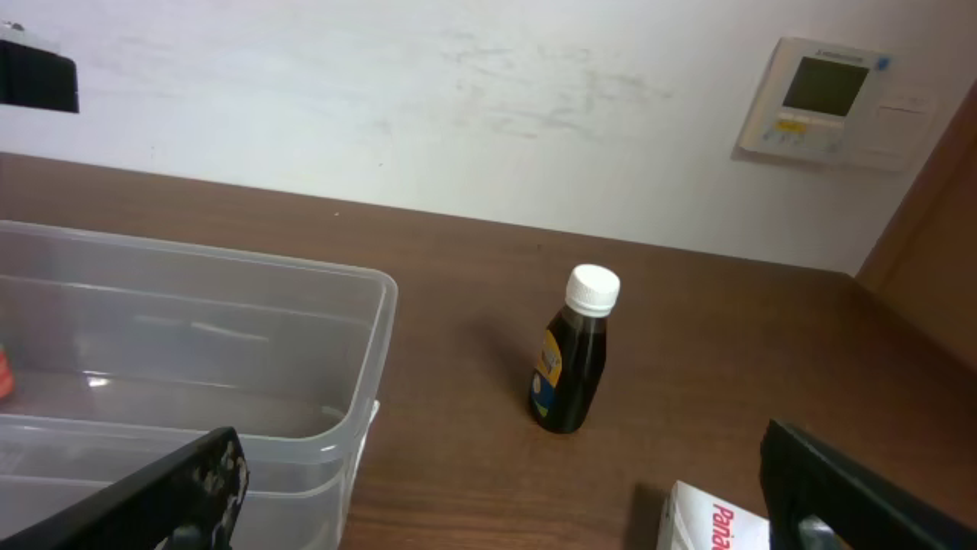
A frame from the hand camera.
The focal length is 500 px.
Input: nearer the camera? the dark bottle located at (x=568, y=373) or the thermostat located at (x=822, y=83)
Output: dark bottle
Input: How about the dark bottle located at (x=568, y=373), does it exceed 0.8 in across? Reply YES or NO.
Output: YES
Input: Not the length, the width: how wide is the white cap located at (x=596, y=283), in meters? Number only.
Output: 0.029
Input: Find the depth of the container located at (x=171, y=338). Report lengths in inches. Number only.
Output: 11.6
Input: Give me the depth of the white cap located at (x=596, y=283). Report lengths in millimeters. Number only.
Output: 294
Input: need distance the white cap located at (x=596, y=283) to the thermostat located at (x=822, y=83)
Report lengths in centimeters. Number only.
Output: 49.1
